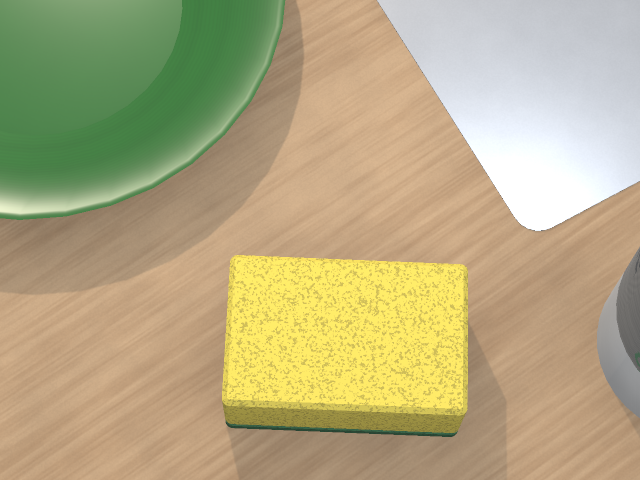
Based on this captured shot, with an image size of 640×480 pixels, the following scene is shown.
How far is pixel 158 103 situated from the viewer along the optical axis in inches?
25.71

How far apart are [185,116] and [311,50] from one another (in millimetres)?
67

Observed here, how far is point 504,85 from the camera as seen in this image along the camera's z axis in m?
0.667

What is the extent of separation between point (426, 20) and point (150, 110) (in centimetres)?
12.8

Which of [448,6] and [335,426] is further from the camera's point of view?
[448,6]

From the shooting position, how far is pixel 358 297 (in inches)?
23.30

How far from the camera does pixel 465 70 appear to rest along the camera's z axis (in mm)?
669

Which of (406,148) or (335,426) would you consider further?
(406,148)

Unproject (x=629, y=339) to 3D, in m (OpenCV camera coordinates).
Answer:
(0.116, 0.037, 0.577)

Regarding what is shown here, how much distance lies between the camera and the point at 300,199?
64.8 centimetres

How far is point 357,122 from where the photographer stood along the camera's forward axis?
66.0cm

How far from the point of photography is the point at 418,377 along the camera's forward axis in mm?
581

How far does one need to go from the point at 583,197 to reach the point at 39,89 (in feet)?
0.771

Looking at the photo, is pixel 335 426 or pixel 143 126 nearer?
pixel 335 426

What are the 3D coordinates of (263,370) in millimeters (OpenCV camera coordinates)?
(-21, 49, 581)

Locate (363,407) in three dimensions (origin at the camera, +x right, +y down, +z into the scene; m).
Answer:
(0.016, 0.063, 0.578)

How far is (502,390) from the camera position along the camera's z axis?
2.037 feet

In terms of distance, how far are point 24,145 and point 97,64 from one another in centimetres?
4.8

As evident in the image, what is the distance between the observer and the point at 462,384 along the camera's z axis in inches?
22.87

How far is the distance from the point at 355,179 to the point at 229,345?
106mm

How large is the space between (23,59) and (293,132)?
120mm
